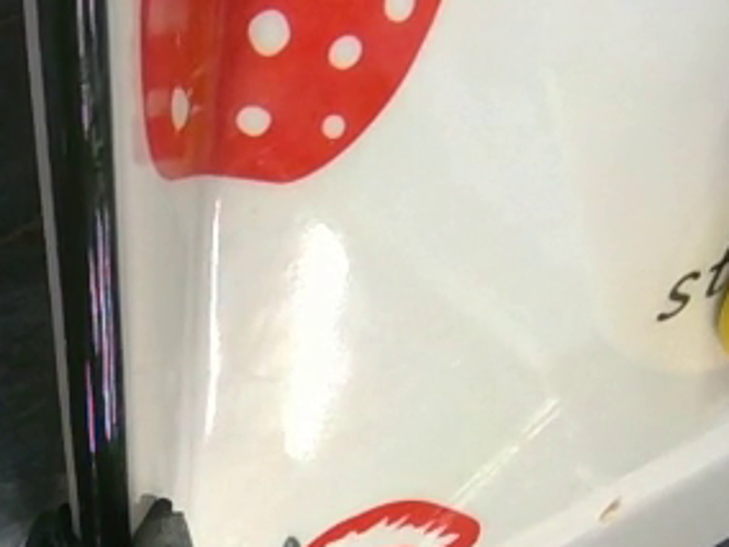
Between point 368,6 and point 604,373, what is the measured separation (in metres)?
0.119

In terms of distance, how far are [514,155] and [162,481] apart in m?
0.065

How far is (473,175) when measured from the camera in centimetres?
15.4

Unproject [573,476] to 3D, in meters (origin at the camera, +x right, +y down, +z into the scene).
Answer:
(0.043, 0.044, 0.249)

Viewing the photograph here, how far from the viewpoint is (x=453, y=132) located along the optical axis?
145 millimetres

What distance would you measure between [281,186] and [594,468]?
0.146 meters

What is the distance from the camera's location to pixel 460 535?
233mm

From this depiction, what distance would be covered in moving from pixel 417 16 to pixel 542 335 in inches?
3.20

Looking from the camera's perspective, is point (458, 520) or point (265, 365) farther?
point (458, 520)

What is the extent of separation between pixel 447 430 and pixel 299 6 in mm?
100

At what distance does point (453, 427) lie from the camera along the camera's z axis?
198 mm

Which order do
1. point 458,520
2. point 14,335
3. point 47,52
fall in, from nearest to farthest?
point 47,52, point 14,335, point 458,520

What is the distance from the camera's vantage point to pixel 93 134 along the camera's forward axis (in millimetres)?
105

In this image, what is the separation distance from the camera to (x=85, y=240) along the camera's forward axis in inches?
4.34

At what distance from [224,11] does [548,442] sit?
0.461 feet

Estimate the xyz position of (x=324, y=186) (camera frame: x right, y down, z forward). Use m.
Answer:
(-0.005, -0.010, 0.136)

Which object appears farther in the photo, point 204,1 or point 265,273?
point 265,273

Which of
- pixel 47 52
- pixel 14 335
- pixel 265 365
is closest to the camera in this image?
pixel 47 52

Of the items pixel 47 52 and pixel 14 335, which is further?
pixel 14 335

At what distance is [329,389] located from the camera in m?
0.166

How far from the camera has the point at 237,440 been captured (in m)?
0.159

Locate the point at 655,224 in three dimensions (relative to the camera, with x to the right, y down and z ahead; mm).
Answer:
(45, -7, 194)

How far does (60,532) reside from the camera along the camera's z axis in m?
0.125
